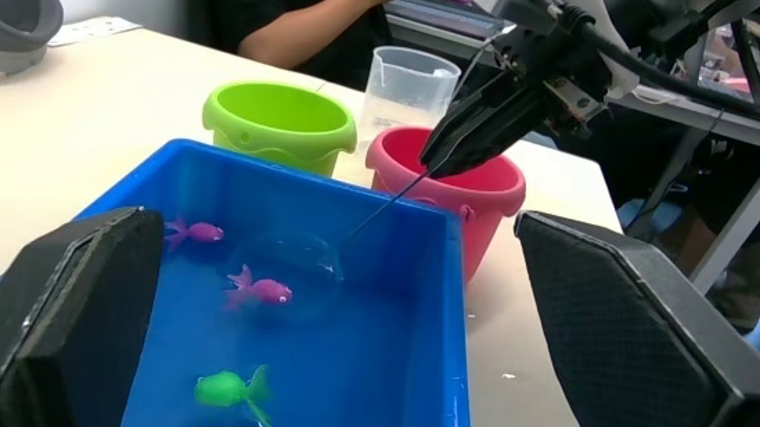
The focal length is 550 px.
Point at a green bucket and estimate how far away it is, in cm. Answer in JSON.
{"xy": [273, 137], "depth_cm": 38.0}
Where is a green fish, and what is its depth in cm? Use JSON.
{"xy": [223, 390], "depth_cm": 24.7}
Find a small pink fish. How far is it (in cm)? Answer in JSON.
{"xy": [266, 290], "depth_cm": 33.2}
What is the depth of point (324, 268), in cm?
36.6
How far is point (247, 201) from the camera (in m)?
0.37
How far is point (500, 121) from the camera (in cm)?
30.0
